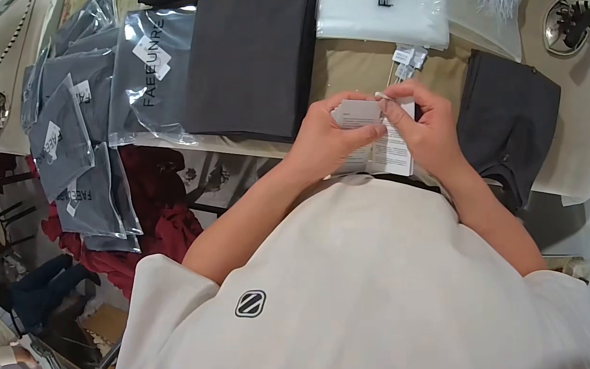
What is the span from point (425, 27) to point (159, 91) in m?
0.64

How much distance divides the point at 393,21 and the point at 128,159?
0.79 m

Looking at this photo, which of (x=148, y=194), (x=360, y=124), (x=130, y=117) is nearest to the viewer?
(x=360, y=124)

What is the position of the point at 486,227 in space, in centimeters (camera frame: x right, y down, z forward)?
(24.6, 5.6, 32.0)

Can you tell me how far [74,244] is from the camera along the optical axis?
37.31 inches

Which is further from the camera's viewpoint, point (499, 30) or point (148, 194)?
point (148, 194)

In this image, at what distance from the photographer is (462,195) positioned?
0.32 m

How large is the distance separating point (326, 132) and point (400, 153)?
0.329ft

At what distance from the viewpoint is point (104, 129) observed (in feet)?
2.21

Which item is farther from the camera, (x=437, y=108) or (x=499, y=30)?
(x=499, y=30)

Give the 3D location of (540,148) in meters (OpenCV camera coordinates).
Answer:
(0.548, -0.085, 0.490)

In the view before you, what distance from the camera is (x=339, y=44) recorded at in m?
0.61

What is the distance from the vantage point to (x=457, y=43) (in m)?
0.56

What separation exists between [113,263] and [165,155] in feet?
1.34

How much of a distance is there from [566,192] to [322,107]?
2.656ft

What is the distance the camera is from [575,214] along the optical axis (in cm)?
74.1

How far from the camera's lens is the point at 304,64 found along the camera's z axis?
590 millimetres

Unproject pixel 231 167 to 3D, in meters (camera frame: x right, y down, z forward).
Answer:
(-0.344, -0.092, 1.554)

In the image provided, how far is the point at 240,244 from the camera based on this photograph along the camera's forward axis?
0.38 m

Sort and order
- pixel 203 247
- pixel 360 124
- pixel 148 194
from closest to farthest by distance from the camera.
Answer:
pixel 360 124, pixel 203 247, pixel 148 194

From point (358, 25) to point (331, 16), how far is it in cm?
6.4

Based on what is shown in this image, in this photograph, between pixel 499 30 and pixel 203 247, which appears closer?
pixel 203 247

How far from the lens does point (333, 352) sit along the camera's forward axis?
181 millimetres
